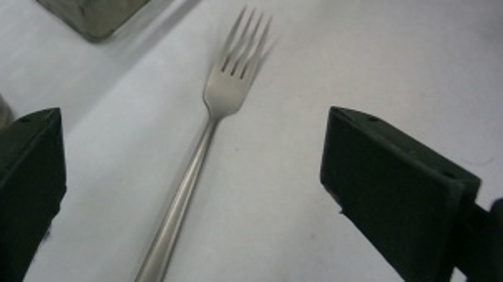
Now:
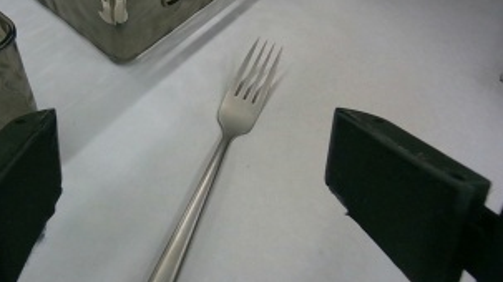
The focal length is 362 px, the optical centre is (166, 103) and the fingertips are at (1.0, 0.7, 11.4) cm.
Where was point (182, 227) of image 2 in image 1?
[169, 220]
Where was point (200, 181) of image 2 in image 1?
[186, 169]
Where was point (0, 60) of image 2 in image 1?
out of view
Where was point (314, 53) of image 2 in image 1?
[308, 16]
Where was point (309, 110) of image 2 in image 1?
[302, 82]
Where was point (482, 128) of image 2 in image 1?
[485, 91]
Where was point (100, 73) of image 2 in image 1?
[74, 55]
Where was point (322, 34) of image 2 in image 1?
out of view
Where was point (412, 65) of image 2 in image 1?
[413, 22]
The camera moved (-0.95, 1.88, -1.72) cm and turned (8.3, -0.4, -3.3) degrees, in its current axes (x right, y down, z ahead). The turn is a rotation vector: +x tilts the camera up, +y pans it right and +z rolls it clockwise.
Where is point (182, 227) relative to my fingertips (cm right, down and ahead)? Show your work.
Same point in image 1: (169, 220)
Lens distortion: small
Without the rotation = (169, 220) rotated by (-8.3, 0.4, 3.3) degrees = (163, 281)
Parallax in y = 281 - 227 = 54 px
Pixels from centre = 281 - 103 = 178 px
Depth = (focal length * move down - pixels from centre * move ahead) / parallax = (362 * 1.88 - 178 * (-1.72)) / 54 = (680.56 - (-306.16)) / 54 = 986.72 / 54 = 18.3 cm
Right of the camera = (x - centre x) * depth / focal length = (182 - 166) * 18.3 / 362 = 0.8 cm
Down from the camera = (y - centre y) * depth / focal length = (227 - 103) * 18.3 / 362 = 6.3 cm
Offset = (right, down, depth) - fingertips = (0.8, 6.3, 18.3) - (1.0, 0.7, 11.4) = (-0.2, 5.6, 6.9) cm
Between the fingers? no
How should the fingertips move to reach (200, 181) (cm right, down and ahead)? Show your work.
Same point in image 1: (186, 169)
Lens distortion: small
Without the rotation = (186, 169) rotated by (-8.3, 0.4, 3.3) degrees = (184, 226)
Parallax in y = 226 - 181 = 45 px
Pixels from centre = 226 - 103 = 123 px
Depth = (focal length * move down - pixels from centre * move ahead) / parallax = (362 * 1.88 - 123 * (-1.72)) / 45 = (680.56 - (-211.56)) / 45 = 892.12 / 45 = 19.8 cm
Right of the camera = (x - centre x) * depth / focal length = (200 - 166) * 19.8 / 362 = 1.9 cm
Down from the camera = (y - centre y) * depth / focal length = (181 - 103) * 19.8 / 362 = 4.3 cm
Offset = (right, down, depth) - fingertips = (1.9, 4.3, 19.8) - (1.0, 0.7, 11.4) = (0.9, 3.6, 8.4) cm
Between the fingers? no
